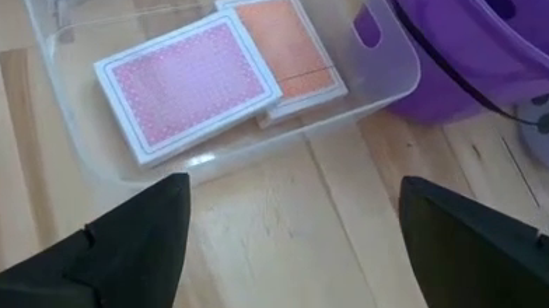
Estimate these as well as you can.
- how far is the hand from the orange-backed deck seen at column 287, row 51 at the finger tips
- 212 millimetres from the fingertips.
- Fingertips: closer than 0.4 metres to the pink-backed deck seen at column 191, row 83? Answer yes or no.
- Yes.
